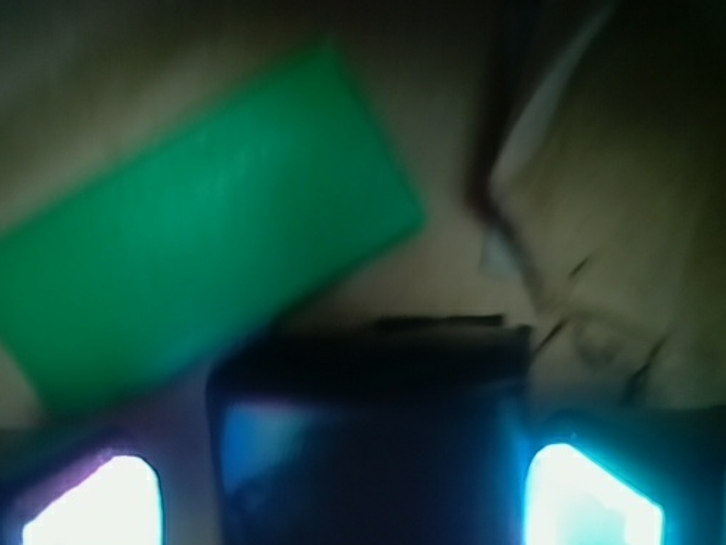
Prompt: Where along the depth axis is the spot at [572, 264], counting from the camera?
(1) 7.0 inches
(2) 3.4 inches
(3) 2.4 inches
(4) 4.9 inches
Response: (2) 3.4 inches

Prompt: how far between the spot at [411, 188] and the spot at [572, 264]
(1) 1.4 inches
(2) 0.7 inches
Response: (1) 1.4 inches

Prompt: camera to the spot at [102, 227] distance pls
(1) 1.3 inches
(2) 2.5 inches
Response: (2) 2.5 inches

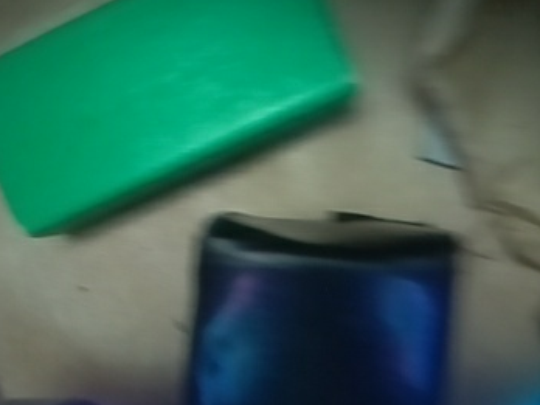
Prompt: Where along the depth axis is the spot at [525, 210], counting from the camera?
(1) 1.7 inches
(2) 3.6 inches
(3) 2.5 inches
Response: (2) 3.6 inches

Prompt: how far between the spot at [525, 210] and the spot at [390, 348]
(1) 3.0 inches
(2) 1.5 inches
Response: (2) 1.5 inches

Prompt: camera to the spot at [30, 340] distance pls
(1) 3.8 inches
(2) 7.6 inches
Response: (1) 3.8 inches

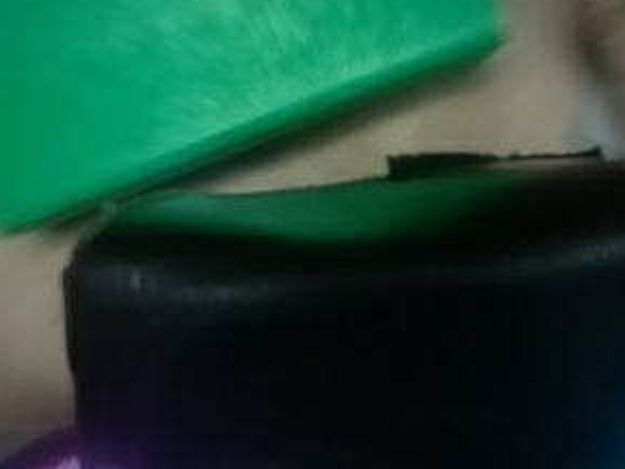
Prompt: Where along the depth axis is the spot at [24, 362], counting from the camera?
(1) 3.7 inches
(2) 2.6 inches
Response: (1) 3.7 inches

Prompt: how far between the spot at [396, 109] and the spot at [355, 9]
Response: 0.7 inches

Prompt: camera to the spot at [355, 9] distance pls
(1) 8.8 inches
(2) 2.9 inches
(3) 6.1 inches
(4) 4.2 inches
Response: (2) 2.9 inches

